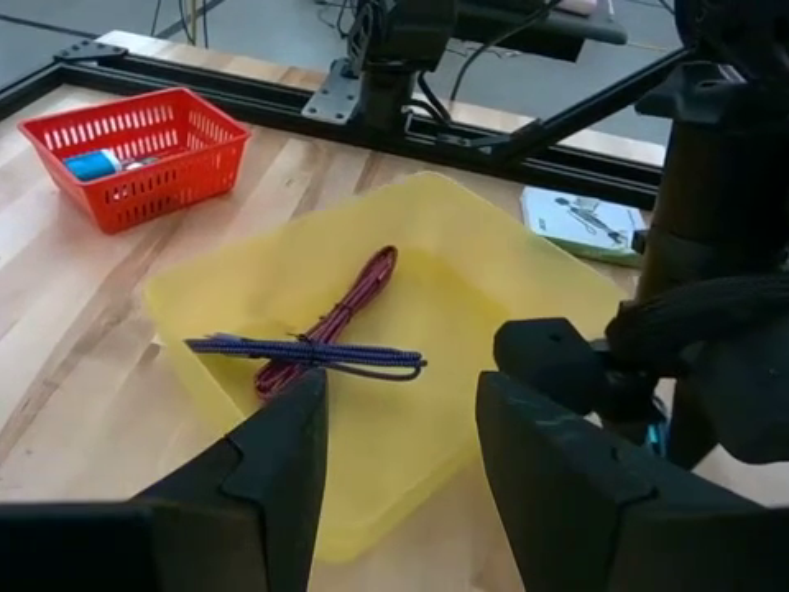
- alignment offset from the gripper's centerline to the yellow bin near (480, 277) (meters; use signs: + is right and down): (0.09, 0.07)
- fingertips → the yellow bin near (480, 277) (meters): 0.34
